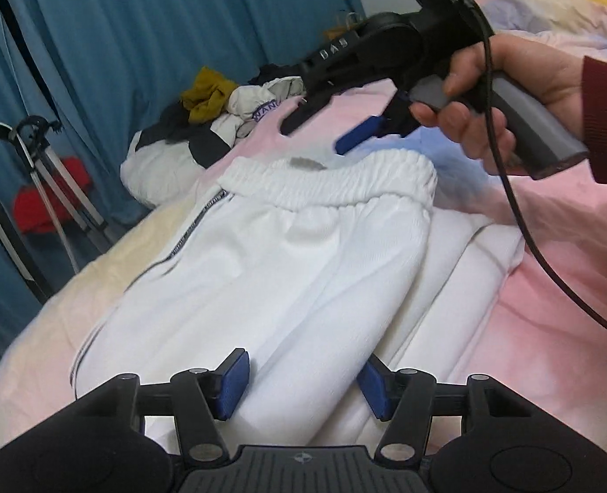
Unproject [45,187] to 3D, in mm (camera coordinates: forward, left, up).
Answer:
(997, 1021, 266)

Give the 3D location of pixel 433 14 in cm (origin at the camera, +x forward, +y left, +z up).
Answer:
(16.3, -8.3, 15.5)

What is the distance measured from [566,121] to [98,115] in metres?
1.550

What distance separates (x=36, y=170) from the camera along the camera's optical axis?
932 mm

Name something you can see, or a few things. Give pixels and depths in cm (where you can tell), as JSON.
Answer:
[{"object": "blue curtain", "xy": [123, 61], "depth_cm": 113.7}, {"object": "tripod", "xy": [49, 178], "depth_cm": 94.3}, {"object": "pastel bedspread", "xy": [578, 368]}, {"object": "elastic waistband", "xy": [335, 178]}, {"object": "black cable", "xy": [527, 235]}]

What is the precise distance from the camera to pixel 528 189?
25.4cm

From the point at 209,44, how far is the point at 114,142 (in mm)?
641

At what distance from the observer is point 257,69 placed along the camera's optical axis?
1501mm

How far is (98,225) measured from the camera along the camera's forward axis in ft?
3.644

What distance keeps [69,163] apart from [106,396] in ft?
4.916

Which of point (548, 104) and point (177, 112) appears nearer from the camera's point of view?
point (548, 104)

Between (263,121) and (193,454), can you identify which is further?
(263,121)

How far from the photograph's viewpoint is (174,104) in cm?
115.7

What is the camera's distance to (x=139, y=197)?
3.219ft

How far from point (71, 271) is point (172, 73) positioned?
3.314ft

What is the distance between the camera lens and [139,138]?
121.0 centimetres

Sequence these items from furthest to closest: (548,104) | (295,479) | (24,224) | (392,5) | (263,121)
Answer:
(392,5) → (24,224) → (263,121) → (548,104) → (295,479)

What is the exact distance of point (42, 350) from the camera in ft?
1.106
